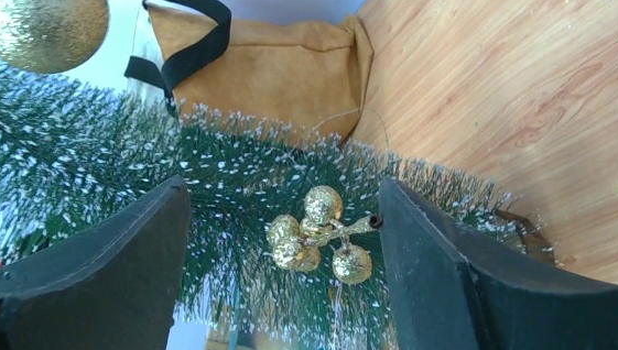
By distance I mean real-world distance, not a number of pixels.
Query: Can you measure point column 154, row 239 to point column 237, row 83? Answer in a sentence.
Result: The distance of point column 154, row 239 from point column 237, row 83 is about 45.6 centimetres.
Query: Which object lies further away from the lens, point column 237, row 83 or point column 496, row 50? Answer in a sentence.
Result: Measured from the camera, the farther of point column 237, row 83 and point column 496, row 50 is point column 237, row 83.
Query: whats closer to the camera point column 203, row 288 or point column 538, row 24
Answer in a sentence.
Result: Between point column 203, row 288 and point column 538, row 24, the one more in the foreground is point column 203, row 288.
